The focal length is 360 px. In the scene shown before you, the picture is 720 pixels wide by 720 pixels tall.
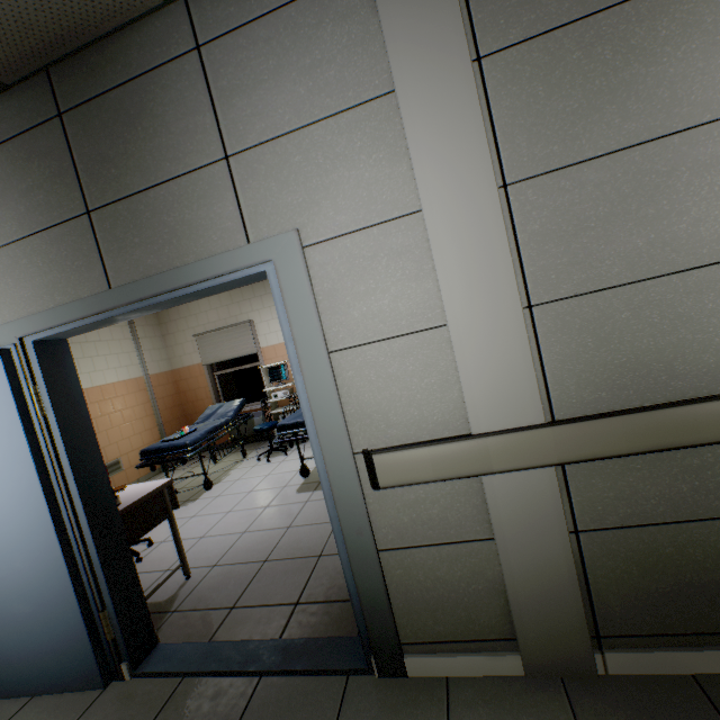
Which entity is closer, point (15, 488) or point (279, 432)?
point (15, 488)

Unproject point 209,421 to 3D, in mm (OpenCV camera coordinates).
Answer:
(-2563, 1046, 6145)

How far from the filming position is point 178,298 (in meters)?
1.83

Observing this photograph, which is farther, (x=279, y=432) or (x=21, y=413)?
(x=279, y=432)

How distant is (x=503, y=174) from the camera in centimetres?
142

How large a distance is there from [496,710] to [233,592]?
1.97m

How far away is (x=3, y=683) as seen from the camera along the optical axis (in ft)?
7.13

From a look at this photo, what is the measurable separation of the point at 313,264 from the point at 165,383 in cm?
701

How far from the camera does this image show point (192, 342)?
24.5ft

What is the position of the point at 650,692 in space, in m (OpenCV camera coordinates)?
(1.17, 1.34, 1.45)

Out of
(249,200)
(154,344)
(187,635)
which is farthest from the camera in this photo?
(154,344)

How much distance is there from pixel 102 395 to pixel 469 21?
22.7 ft

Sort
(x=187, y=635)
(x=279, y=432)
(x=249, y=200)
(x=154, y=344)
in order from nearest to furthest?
1. (x=249, y=200)
2. (x=187, y=635)
3. (x=279, y=432)
4. (x=154, y=344)

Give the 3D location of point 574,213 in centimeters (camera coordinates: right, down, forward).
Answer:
(82, -57, 139)

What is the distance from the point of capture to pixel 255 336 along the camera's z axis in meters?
7.14

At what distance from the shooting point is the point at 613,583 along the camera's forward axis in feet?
4.99

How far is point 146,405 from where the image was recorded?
6867 mm

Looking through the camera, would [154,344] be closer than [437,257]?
No

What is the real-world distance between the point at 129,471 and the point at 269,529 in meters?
4.08

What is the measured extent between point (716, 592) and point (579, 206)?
1.63 metres

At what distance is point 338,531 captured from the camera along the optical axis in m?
1.76

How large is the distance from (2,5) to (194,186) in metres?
0.93

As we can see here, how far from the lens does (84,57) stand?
1733mm
